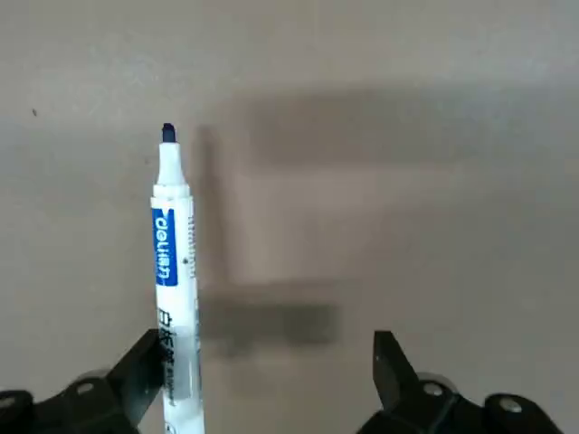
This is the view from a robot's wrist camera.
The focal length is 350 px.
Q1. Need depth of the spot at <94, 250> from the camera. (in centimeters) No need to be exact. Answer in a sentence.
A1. From where the picture was taken, the spot at <94, 250> is about 16 cm away.

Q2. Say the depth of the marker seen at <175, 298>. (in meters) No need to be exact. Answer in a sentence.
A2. Looking through the camera, the marker seen at <175, 298> is about 0.12 m away.

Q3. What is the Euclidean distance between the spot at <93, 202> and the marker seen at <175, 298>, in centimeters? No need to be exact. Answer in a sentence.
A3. The real-world distance between the spot at <93, 202> and the marker seen at <175, 298> is approximately 7 cm.

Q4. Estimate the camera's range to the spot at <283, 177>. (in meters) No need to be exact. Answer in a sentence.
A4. The z-distance from the camera to the spot at <283, 177> is 0.15 m.

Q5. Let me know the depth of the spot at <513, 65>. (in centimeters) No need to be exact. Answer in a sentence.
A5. The estimated depth of the spot at <513, 65> from the camera is 14 cm.

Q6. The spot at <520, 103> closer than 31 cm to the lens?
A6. yes

